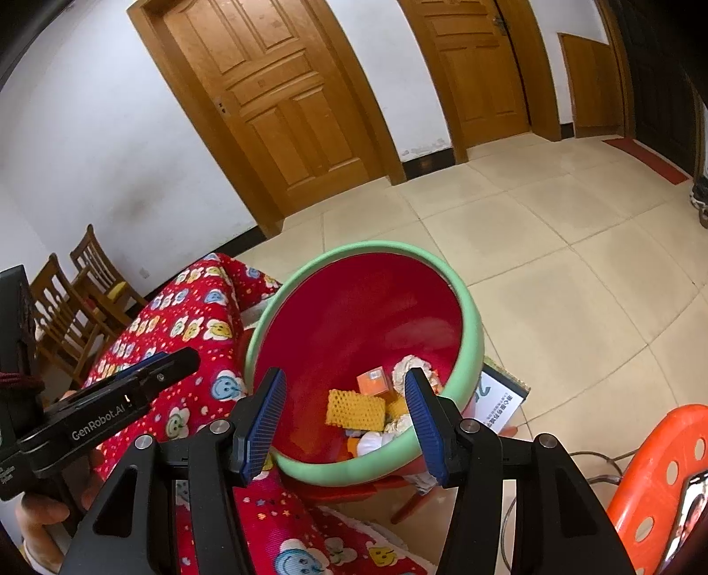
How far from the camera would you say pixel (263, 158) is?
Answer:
approximately 1.55 m
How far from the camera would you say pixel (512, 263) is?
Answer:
approximately 0.85 m
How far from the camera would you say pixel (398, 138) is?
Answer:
approximately 1.37 m
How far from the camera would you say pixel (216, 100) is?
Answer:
approximately 1.20 m
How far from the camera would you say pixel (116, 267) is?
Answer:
approximately 1.67 m
